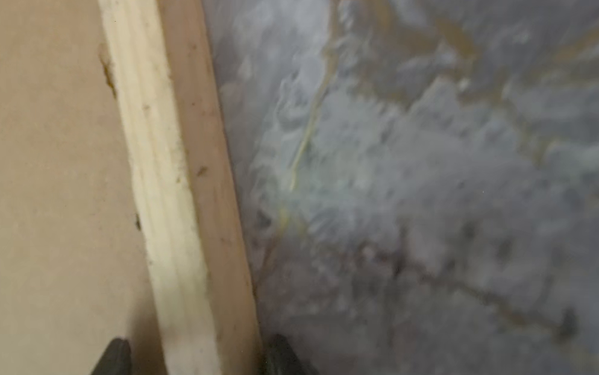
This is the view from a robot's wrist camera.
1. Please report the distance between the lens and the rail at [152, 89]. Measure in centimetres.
roughly 7.4 cm
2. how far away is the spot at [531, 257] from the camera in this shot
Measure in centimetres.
roughly 8.6 cm
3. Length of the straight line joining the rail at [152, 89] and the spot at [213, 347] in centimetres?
roughly 4.9 cm
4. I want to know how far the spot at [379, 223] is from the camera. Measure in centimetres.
roughly 9.1 cm
